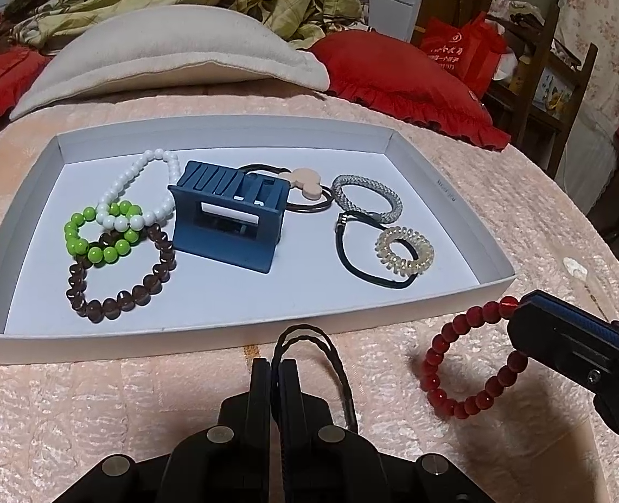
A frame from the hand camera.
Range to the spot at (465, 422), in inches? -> 6.1 inches or so.
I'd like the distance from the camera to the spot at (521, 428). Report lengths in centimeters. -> I'd estimate 15.6 centimeters.
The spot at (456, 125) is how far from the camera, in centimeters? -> Looks like 47.4 centimeters.
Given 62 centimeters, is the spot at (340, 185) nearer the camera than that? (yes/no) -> yes
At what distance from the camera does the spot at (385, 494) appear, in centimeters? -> Approximately 5.5 centimeters.
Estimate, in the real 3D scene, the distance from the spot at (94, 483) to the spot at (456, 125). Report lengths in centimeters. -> Close to 57.2 centimeters.
